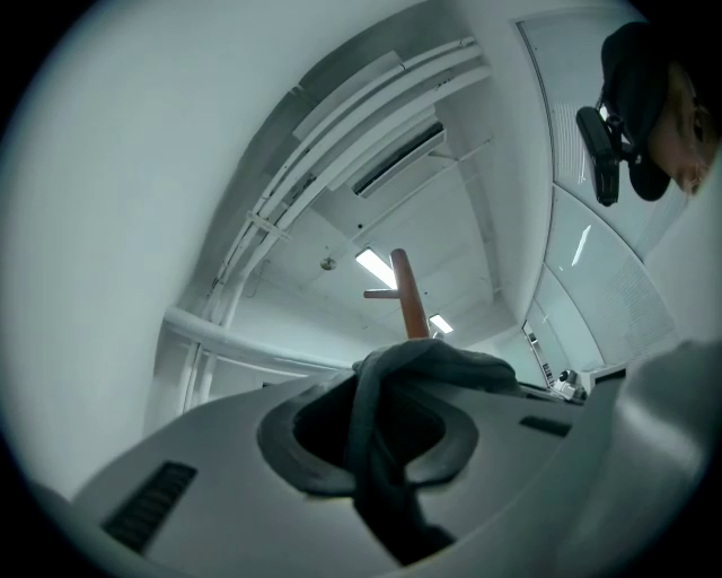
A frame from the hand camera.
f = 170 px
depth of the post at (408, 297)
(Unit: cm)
21.9
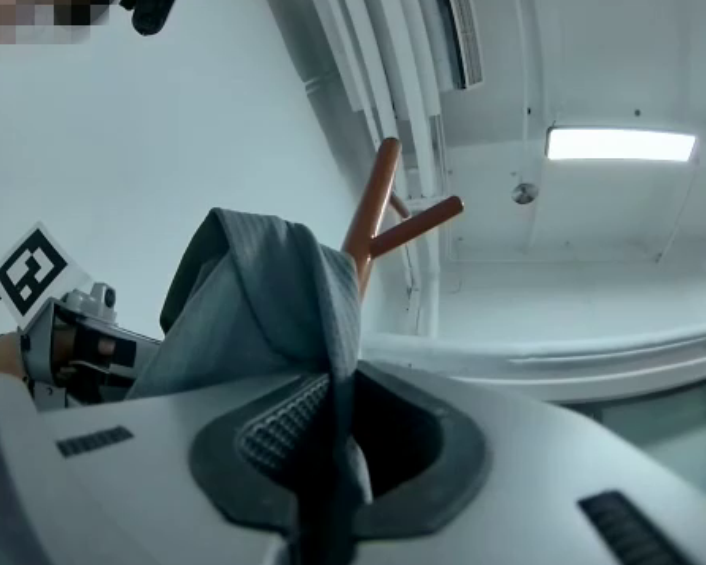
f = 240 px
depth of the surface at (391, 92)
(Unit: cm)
95.9
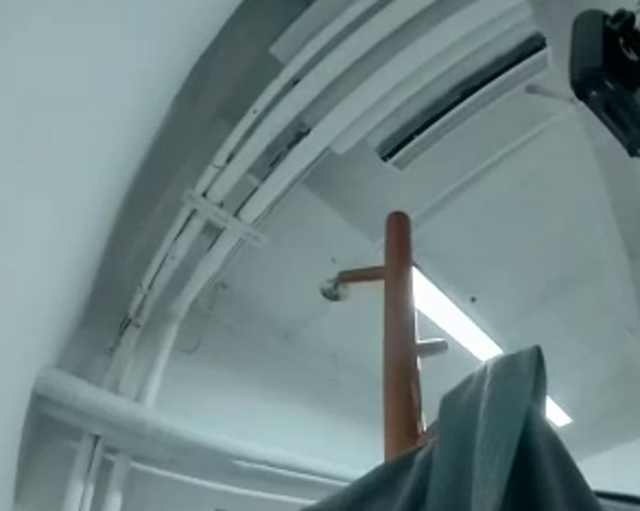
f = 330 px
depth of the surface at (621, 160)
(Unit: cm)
171.6
